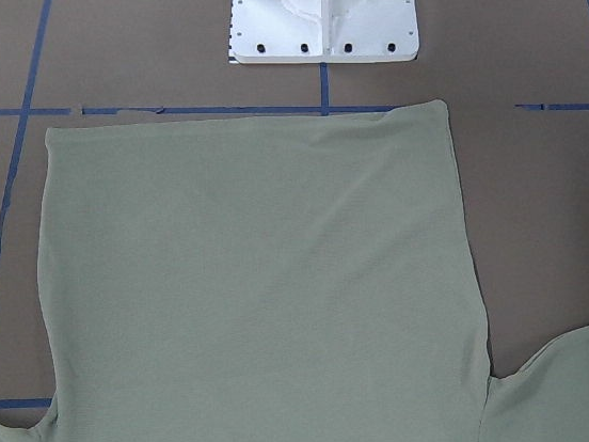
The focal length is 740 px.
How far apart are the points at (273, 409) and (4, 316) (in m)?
0.33
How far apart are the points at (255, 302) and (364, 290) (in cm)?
13.0
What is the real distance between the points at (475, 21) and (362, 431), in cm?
62.8
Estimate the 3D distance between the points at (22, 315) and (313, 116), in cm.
43.8
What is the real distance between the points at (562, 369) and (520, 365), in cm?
5.9
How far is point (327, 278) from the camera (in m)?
0.89
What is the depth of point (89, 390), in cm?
81.5
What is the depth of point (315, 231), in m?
0.91
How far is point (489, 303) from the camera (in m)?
0.89
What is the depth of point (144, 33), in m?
1.04
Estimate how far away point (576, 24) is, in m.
1.08
